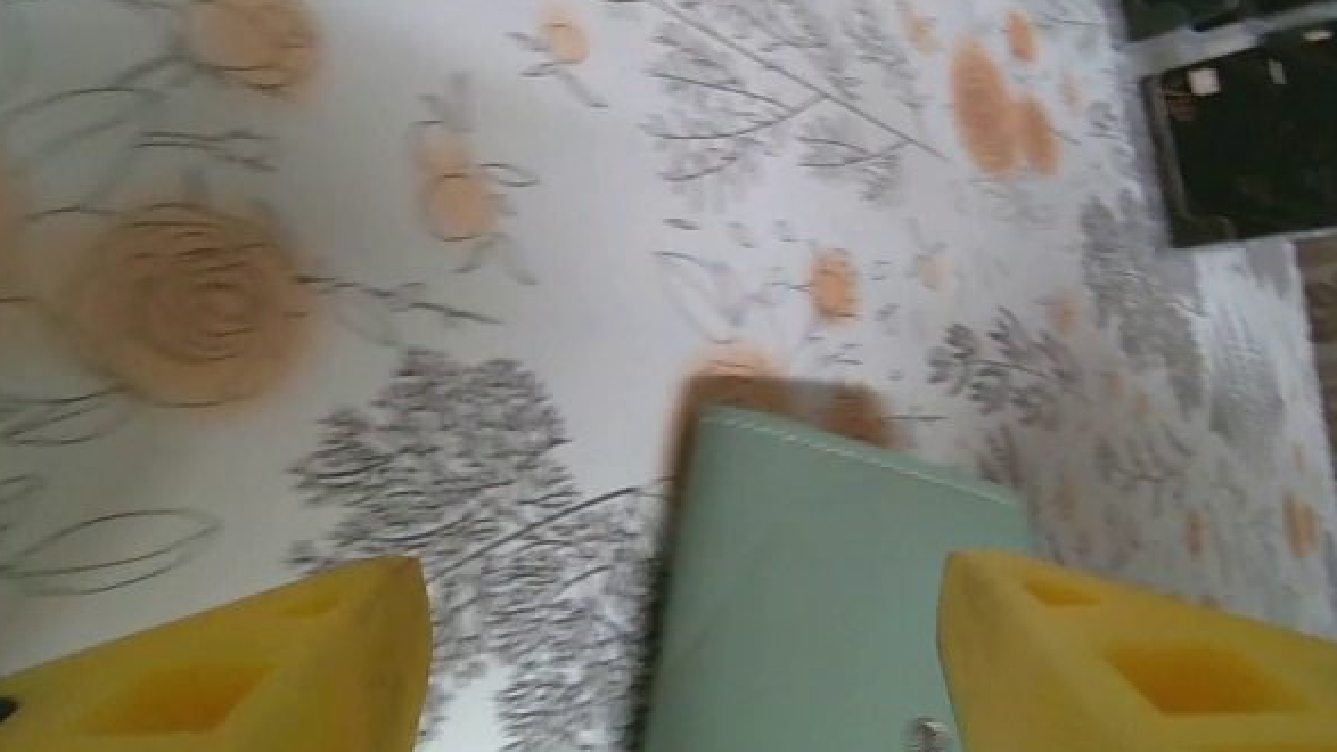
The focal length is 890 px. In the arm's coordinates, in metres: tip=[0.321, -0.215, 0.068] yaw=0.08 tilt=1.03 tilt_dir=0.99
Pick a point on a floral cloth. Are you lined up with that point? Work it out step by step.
Floral cloth: at (447, 101)
Going straight down, the gripper lands at: (425, 579)
Offset right in the picture ≈ -0.004 m
Offset up in the picture ≈ 0.076 m
Picture right, in the arm's axes = (cos(yaw), sin(yaw)) = (cos(0.08), sin(0.08)) = (0.997, 0.080)
Picture up, in the arm's axes = (-sin(yaw), cos(yaw)) = (-0.080, 0.997)
Move = offset right × picture right + offset up × picture up = -0.004 × (0.997, 0.080) + 0.076 × (-0.080, 0.997) = (-0.010, 0.075) m
Goal = tip + move = (0.321, -0.215) + (-0.010, 0.075) = (0.311, -0.140) m
Distance to move = √((-0.010)² + 0.075²) = 0.076 m
Lined up (within 0.02 m)? 0.076 ≥ 0.02, so no
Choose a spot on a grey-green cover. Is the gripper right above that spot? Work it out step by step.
Grey-green cover: at (816, 538)
Going straight down, the gripper lands at: (425, 579)
Offset right in the picture ≈ 0.070 m
Offset up in the picture ≈ 0.005 m
Picture right, in the arm's axes = (cos(yaw), sin(yaw)) = (cos(0.08), sin(0.08)) = (0.997, 0.080)
Picture up, in the arm's axes = (-sin(yaw), cos(yaw)) = (-0.080, 0.997)
Move = offset right × picture right + offset up × picture up = 0.070 × (0.997, 0.080) + 0.005 × (-0.080, 0.997) = (0.069, 0.011) m
Goal = tip + move = (0.321, -0.215) + (0.069, 0.011) = (0.390, -0.204) m
Distance to move = √(0.069² + 0.011²) = 0.070 m
Lined up (within 0.02 m)? 0.070 ≥ 0.02, so no
